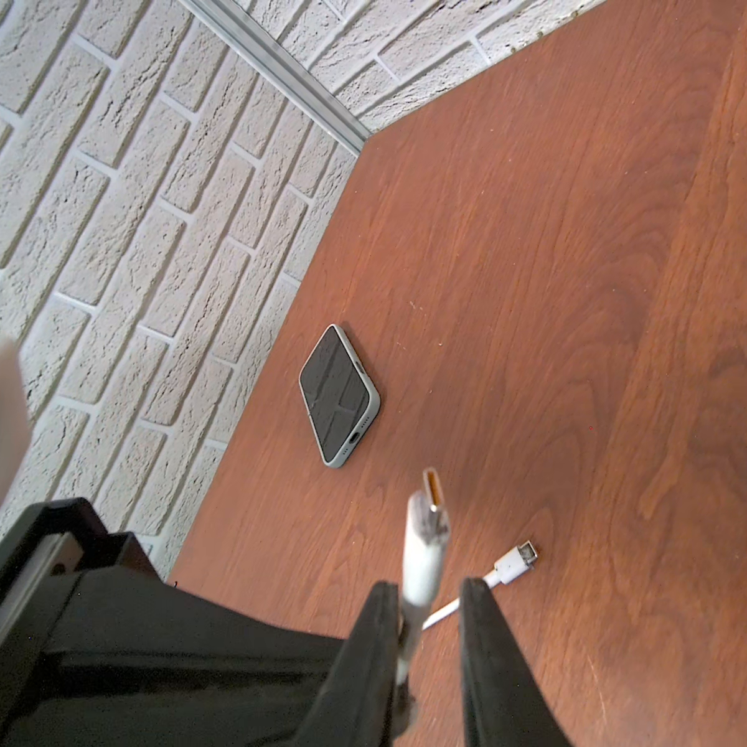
Query: Approach-axis distance from fingertips to the phone, please.
Result: Along the gripper's pointing direction, the phone lies ahead of the fingertips by 11.1 inches.
Query: Sideways, where's the phone compared to the fingertips?
Result: The lateral offset of the phone from the gripper fingertips is 3.6 inches left.
